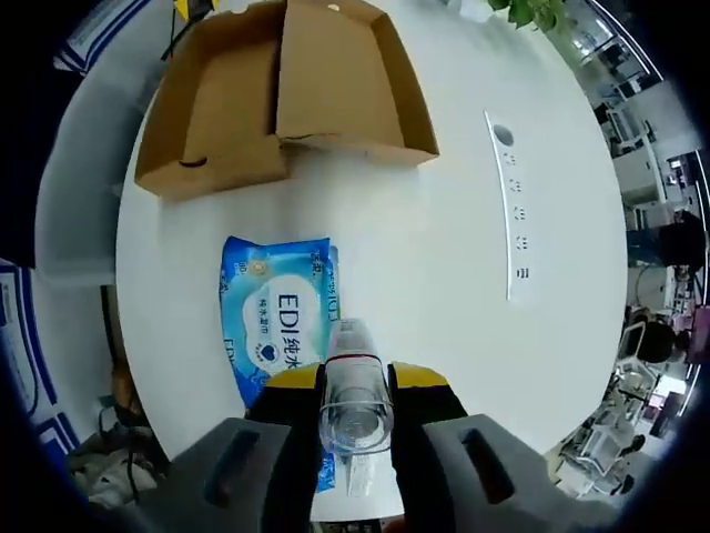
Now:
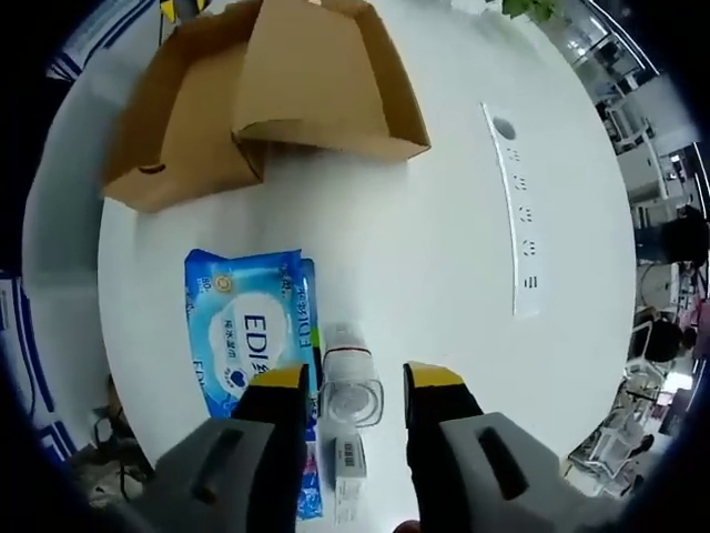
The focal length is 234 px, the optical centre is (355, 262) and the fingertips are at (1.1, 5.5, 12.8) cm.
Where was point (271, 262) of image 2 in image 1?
[303, 248]
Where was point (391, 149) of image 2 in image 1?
[404, 156]
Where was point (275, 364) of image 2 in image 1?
[305, 338]
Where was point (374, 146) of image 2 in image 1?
[391, 154]
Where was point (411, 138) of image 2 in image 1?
[423, 147]
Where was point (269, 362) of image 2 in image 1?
[299, 336]
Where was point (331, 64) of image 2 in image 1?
[352, 76]
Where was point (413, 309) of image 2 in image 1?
[416, 296]
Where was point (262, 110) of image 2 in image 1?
[299, 121]
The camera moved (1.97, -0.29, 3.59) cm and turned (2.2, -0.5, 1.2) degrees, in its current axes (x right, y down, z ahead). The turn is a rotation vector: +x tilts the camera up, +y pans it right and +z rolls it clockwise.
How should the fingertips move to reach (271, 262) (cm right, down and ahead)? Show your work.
Match in image 1: (303, 248)
Lens distortion: too large to triangulate
Depth by eye ≈ 17.0 cm
Right of the camera ≈ -6.4 cm
Down from the camera ≈ 0.0 cm
Offset = (right, down, depth) − fingertips = (-6.4, 0.0, 17.0) − (1.1, 5.5, 12.8) = (-7.5, -5.5, 4.2) cm
Between the fingers? no
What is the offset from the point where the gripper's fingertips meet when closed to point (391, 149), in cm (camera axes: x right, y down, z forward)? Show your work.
Match in image 1: (404, 156)
Lens distortion: small
Without the rotation = (404, 156) rotated by (-2.2, 0.5, -1.2) degrees = (403, 165)
Disparity in y = 165 − 149 = 16 px
Pixels from centre = 165 − 262 = -97 px
Depth = (focal length × move down − pixels from centre × move ahead) / disparity = (234 × (-0.29) − (-97) × 3.59) / 16 = (-67.86 − (-348.23)) / 16 = 280.37 / 16 = 17.5 cm
Right of the camera ≈ 2.9 cm
Down from the camera ≈ -9.3 cm
Offset = (right, down, depth) − fingertips = (2.9, -9.3, 17.5) − (1.1, 5.5, 12.8) = (1.8, -14.8, 4.7) cm
Between the fingers? no
